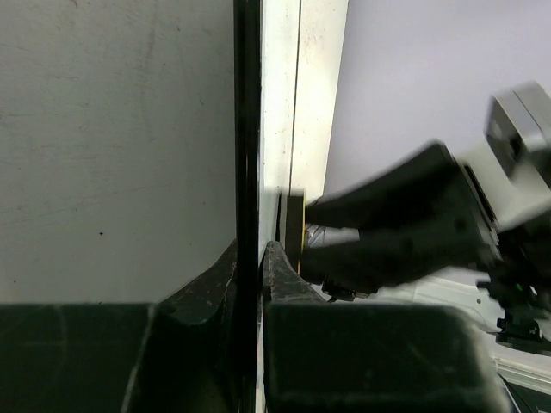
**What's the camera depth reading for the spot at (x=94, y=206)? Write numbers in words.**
nineteen centimetres

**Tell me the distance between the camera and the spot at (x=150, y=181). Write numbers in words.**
twenty-three centimetres

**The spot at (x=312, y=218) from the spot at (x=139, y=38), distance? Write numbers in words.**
seventeen centimetres

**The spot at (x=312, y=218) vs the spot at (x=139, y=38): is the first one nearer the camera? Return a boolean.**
false

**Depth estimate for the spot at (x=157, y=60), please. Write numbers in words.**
twenty-one centimetres

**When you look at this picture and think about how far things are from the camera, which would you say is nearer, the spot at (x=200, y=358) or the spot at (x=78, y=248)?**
the spot at (x=200, y=358)

